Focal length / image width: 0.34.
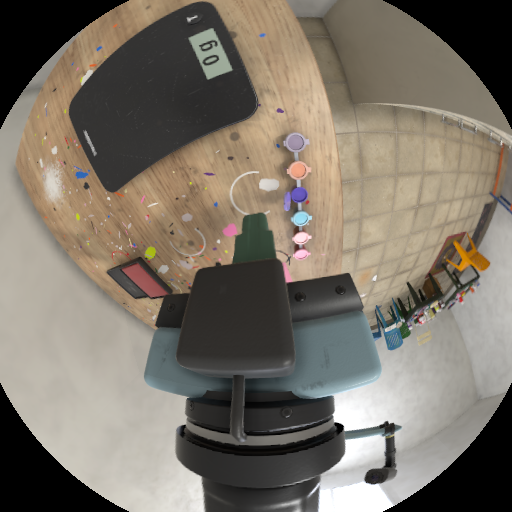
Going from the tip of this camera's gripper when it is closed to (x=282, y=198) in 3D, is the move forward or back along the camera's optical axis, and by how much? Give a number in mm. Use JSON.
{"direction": "forward", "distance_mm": 46}

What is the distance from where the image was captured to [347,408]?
1.717m

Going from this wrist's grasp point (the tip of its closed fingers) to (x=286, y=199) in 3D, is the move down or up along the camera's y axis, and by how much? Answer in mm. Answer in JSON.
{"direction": "up", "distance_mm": 30}

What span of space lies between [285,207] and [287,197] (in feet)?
0.037

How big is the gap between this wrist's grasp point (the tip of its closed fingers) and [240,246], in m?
0.047

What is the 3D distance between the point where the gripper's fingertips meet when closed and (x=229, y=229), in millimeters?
86

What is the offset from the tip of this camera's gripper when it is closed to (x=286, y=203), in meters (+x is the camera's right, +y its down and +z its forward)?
(0.030, -0.026, 0.011)

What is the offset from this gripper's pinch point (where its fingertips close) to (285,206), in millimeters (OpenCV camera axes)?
(29, -23, 12)

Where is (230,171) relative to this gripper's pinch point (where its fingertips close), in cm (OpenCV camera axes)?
(-3.0, -6.9, 2.2)

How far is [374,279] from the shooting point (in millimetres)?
1510

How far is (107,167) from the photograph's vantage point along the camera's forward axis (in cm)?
13.8

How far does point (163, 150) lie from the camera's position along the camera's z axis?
138mm

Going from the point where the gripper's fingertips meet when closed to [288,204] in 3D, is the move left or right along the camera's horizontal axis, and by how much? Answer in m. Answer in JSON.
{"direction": "right", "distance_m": 0.034}

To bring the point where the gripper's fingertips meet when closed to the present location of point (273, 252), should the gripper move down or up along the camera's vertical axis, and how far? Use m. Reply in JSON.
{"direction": "down", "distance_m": 0.025}

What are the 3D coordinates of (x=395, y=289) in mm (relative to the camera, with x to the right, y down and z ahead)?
(1852, 445, 1730)

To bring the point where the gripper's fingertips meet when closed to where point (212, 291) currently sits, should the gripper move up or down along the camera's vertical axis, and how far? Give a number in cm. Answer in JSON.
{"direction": "down", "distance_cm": 3.8}

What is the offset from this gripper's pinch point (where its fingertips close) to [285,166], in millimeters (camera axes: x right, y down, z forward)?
(32, -73, 17)

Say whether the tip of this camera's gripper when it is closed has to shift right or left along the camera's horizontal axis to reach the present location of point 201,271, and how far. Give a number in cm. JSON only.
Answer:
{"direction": "left", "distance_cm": 2.0}

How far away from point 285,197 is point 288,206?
13 mm
